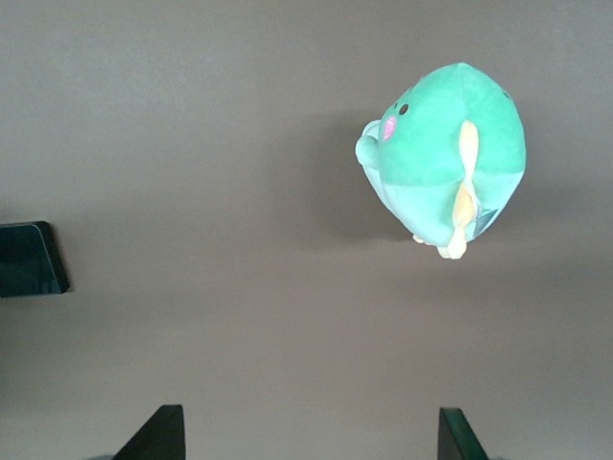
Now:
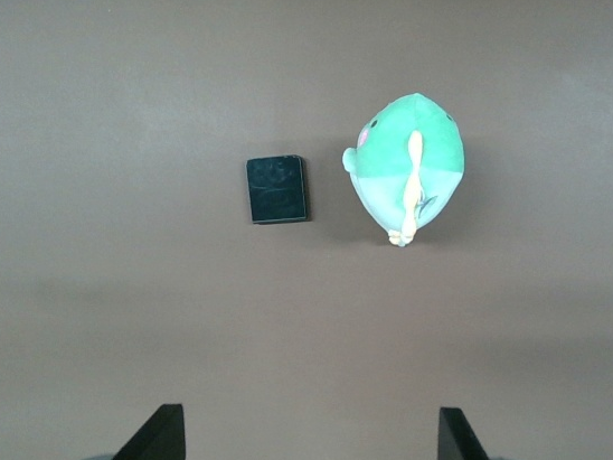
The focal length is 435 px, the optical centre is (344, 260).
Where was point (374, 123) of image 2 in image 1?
[403, 109]
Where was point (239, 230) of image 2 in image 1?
[228, 233]
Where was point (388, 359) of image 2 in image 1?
[414, 365]
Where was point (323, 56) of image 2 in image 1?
[315, 4]
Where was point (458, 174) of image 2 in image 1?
[520, 173]
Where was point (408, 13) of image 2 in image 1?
out of view
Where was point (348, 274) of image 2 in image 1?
[363, 276]
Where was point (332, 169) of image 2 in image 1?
[337, 153]
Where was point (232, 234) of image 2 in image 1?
[219, 239]
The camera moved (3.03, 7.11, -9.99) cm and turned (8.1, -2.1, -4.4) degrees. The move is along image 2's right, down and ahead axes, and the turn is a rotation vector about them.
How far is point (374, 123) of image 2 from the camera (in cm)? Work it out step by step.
Match in image 1: (403, 109)
Lens distortion: small
With the camera's turn undone = (403, 109) rotated by (-8.1, 2.1, 4.4) degrees = (426, 180)
Disparity in y = 180 - 123 = 57 px
Pixels from centre = 180 - 260 = -80 px
Depth = (focal length × move down - pixels from centre × move ahead) / disparity = (435 × 7.11 - (-80) × (-9.99)) / 57 = (3092.85 - 799.2) / 57 = 2293.65 / 57 = 40.2 cm
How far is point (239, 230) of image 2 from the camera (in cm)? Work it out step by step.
Match in image 1: (228, 233)
Lens distortion: small
With the camera's turn undone = (228, 233) rotated by (-8.1, 2.1, 4.4) degrees = (245, 286)
Disparity in y = 286 - 230 = 56 px
Pixels from centre = 286 - 260 = 26 px
Depth = (focal length × move down - pixels from centre × move ahead) / disparity = (435 × 7.11 - 26 × (-9.99)) / 56 = (3092.85 - (-259.74)) / 56 = 3352.59 / 56 = 59.9 cm
